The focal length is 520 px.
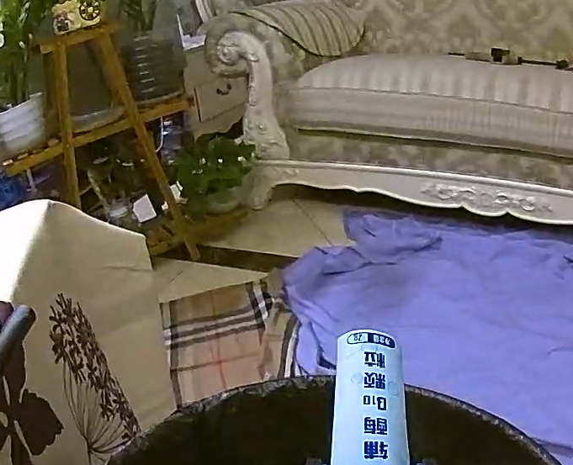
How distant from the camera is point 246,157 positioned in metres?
1.64

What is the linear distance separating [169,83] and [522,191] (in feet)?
3.46

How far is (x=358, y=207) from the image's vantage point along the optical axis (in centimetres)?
172.7

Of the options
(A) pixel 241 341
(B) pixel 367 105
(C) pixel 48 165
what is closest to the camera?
(A) pixel 241 341

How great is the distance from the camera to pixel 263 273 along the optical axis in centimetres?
146.5

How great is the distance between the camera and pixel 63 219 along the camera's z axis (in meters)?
0.42

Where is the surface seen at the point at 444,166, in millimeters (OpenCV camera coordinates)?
(454, -204, 1475)

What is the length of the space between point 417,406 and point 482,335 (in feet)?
2.96

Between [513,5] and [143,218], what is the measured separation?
4.932ft

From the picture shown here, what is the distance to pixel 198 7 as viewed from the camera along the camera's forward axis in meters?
3.00

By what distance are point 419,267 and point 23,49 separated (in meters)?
1.26

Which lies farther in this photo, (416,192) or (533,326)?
(416,192)

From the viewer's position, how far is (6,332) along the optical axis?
0.16m

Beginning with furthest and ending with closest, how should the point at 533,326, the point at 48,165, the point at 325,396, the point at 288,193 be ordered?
the point at 288,193 > the point at 48,165 > the point at 533,326 > the point at 325,396

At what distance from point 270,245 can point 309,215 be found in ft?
0.69

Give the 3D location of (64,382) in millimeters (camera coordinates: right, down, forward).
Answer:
(-153, 92, 317)

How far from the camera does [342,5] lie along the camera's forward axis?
206.9 centimetres

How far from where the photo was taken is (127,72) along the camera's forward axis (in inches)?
54.20

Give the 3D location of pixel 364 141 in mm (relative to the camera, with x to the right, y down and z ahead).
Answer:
(230, -282, 1570)

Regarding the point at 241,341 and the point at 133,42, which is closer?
the point at 241,341

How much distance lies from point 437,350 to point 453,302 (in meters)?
0.18

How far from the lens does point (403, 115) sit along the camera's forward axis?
1.44 m
